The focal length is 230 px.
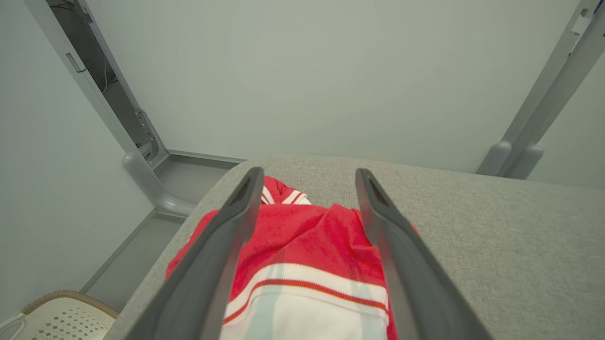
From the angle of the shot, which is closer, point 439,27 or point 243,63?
point 439,27

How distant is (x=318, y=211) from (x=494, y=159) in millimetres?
551

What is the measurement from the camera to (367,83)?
0.481 metres

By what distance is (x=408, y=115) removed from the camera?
1.645 feet

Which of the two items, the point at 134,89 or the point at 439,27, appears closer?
the point at 439,27

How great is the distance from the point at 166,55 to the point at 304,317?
654 millimetres

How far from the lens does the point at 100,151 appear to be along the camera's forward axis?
0.441m

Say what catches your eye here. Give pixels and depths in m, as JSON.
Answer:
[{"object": "garment", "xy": [302, 232], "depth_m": 0.156}]

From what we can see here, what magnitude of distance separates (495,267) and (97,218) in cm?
63.9

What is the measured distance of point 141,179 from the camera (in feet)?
1.717

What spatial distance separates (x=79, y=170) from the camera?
412 millimetres

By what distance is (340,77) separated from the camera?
486 mm

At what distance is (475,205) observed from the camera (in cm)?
22.2

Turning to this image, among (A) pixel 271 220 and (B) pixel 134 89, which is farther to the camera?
(B) pixel 134 89

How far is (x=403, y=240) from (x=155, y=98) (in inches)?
30.77

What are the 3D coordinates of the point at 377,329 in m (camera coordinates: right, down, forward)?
(0.040, 0.089, 0.119)

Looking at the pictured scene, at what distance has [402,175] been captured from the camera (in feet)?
0.867

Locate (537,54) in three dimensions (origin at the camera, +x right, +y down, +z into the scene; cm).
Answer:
(39.9, -18.4, 37.0)
